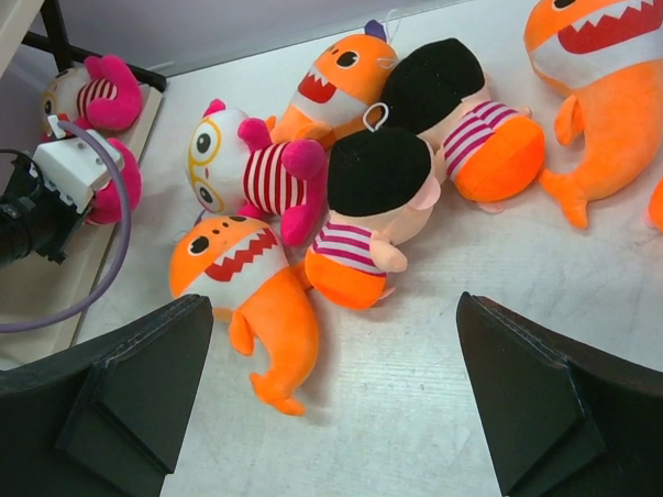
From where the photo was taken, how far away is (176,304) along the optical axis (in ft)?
0.424

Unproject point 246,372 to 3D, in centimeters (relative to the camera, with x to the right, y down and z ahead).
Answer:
(-9.0, 13.1, 46.0)

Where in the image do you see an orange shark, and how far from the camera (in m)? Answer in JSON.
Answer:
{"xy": [243, 300], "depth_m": 0.418}

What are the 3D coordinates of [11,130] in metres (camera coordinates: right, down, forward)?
(-0.556, -0.205, 0.745)

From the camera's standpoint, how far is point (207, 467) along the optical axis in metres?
0.436

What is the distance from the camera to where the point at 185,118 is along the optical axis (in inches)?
27.14

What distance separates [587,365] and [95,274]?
0.658 metres

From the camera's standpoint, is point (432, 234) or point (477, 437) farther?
point (432, 234)

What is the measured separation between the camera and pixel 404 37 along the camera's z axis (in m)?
0.563

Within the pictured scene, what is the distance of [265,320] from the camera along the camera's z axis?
0.410m

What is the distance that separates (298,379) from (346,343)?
0.061 m

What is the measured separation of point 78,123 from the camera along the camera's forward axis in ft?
2.180

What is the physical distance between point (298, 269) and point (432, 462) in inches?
8.59

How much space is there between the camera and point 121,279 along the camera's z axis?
0.600 meters

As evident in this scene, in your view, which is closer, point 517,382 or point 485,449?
point 517,382

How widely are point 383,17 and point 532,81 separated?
0.254 m

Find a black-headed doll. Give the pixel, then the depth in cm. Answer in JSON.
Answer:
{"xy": [364, 201], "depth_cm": 37.2}

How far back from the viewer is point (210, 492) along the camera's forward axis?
1.389ft

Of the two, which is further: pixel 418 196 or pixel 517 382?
pixel 418 196
